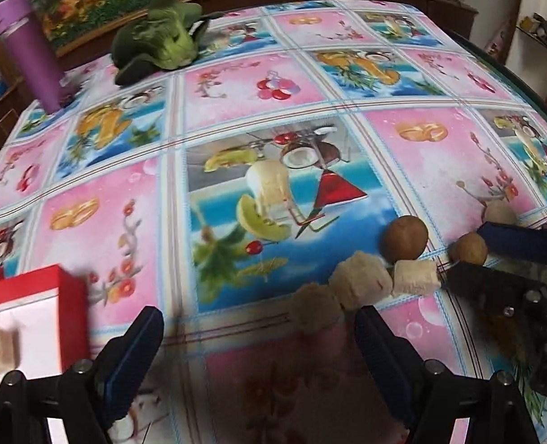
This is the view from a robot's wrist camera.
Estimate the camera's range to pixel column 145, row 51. roughly 25.1 centimeters
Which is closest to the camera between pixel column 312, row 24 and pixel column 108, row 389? pixel column 108, row 389
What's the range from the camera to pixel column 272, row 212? roughly 15.8 centimeters
